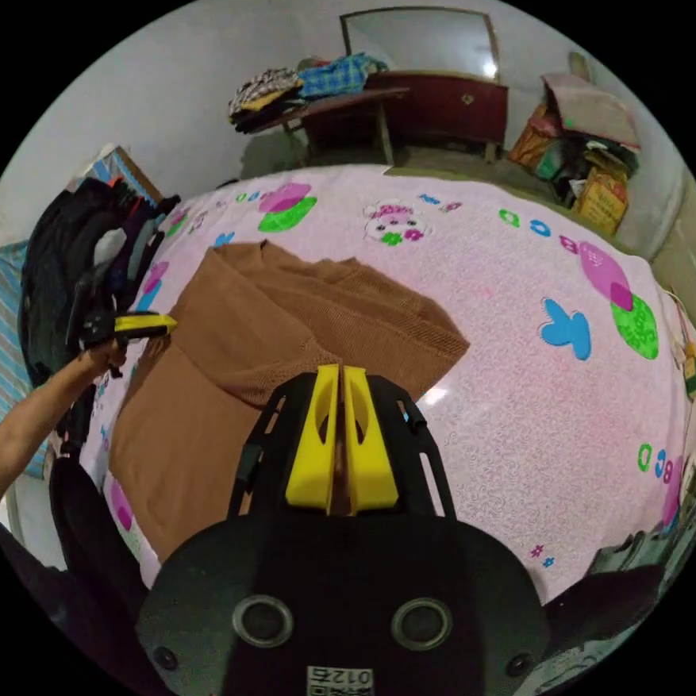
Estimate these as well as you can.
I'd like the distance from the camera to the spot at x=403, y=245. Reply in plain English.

It's roughly 28.5cm from the lens.

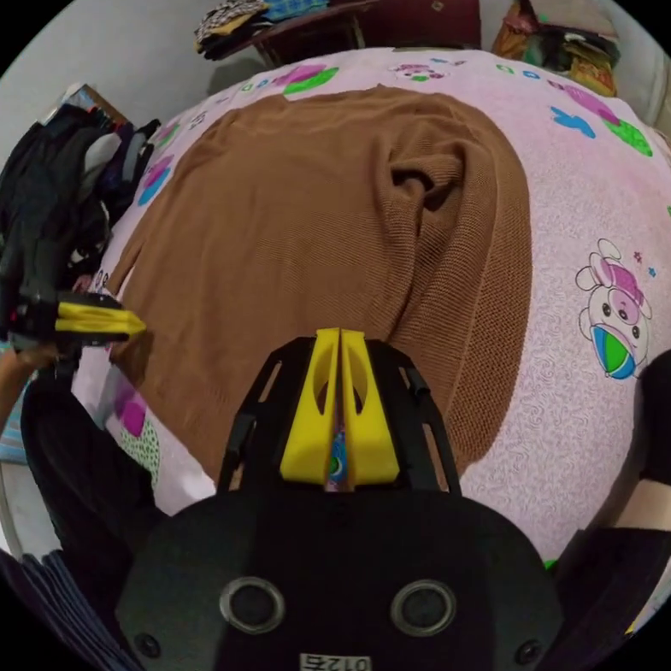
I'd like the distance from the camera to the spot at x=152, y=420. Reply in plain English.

It's roughly 24.3cm from the lens.

